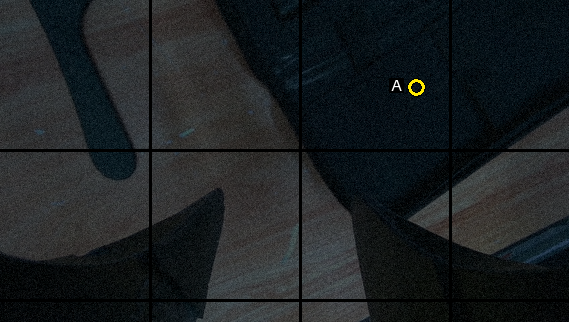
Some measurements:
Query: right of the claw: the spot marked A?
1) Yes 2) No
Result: 1
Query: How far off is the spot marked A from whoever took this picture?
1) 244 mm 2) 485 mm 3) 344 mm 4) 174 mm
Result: 4
